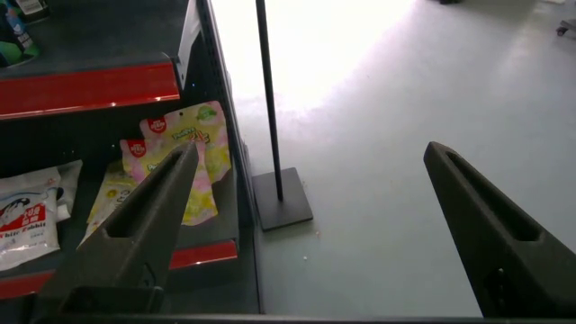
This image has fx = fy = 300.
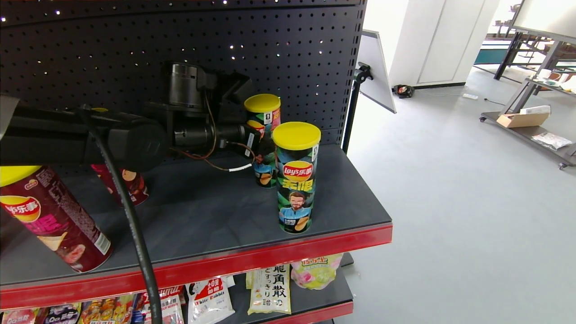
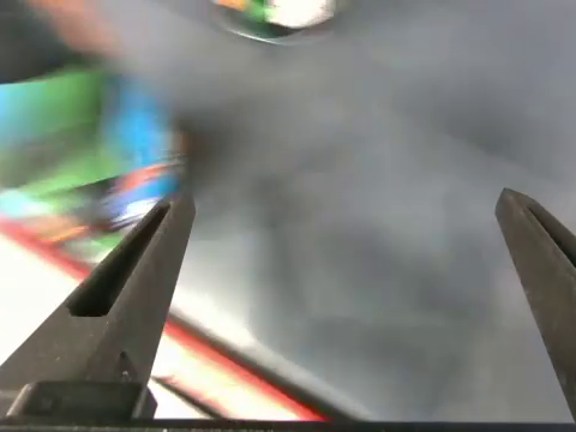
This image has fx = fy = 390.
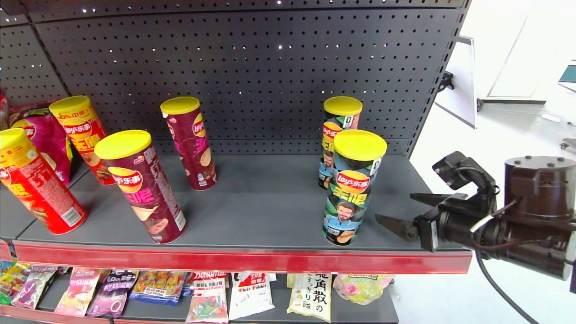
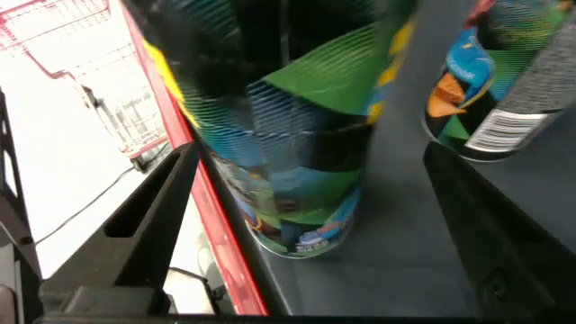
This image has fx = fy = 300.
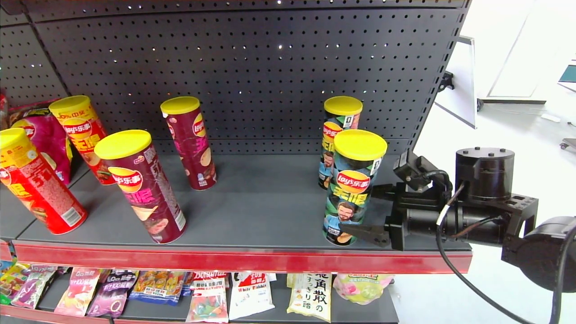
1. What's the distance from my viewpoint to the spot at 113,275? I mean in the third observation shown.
0.086 m
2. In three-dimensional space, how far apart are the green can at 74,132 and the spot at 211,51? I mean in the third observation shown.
0.084 m
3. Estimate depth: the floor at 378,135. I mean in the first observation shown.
1.581 m
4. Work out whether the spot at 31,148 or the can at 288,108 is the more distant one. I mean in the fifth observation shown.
The spot at 31,148
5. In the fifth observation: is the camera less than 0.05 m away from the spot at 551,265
No
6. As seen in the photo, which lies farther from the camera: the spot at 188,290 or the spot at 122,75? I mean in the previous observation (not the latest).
The spot at 122,75
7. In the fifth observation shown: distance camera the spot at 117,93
1.398 m
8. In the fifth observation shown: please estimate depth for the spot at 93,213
1.179 m
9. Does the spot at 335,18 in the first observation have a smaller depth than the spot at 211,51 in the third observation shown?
No
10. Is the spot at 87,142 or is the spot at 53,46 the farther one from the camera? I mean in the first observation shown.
The spot at 87,142
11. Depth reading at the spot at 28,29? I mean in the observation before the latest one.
0.816 m
